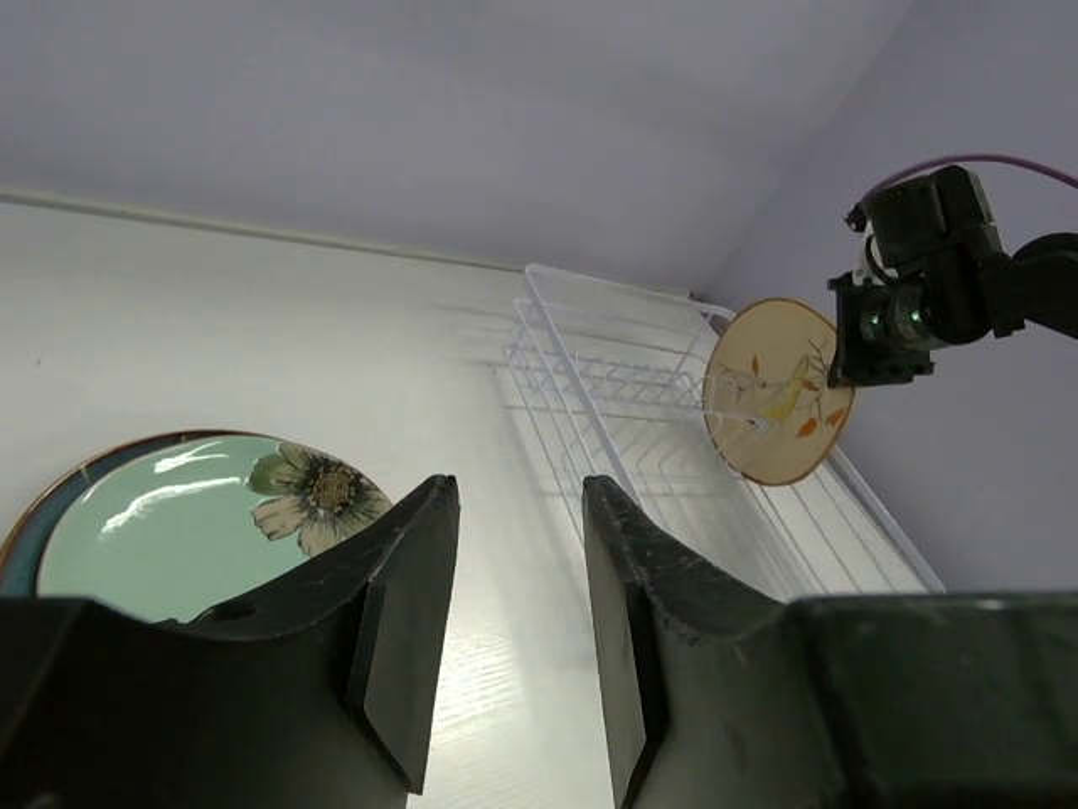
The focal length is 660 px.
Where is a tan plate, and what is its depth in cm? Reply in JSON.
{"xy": [775, 393], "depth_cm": 67.7}
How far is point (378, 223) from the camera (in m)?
0.755
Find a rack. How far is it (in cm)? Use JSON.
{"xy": [624, 388], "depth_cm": 78.4}
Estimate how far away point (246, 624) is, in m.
0.066
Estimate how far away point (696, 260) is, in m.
1.044
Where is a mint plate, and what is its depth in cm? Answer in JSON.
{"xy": [187, 525], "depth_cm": 38.7}
